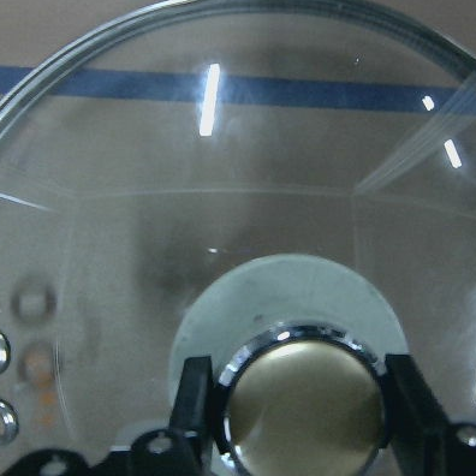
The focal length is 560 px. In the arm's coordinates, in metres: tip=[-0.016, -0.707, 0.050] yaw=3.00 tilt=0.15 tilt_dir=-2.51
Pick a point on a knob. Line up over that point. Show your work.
Knob: pixel (304, 397)
Going straight down, the gripper lands at: (296, 389)
Error right in the picture ≈ -0.002 m
Error up in the picture ≈ 0.006 m
Picture right, in the arm's axes = (cos(yaw), sin(yaw)) = (cos(3.00), sin(3.00)) = (-0.990, 0.141)
Picture up, in the arm's axes = (-sin(yaw), cos(yaw)) = (-0.141, -0.990)
Move = error right × picture right + error up × picture up = -0.002 × (-0.990, 0.141) + 0.006 × (-0.141, -0.990) = (0.001, -0.006) m
New position = tip + move = (-0.016, -0.707) + (0.001, -0.006) = (-0.015, -0.713) m
Distance to move = √(0.001² + (-0.006)²) = 0.006 m
Lined up to begin with (within 0.02 m)? 0.006 < 0.02, so yes
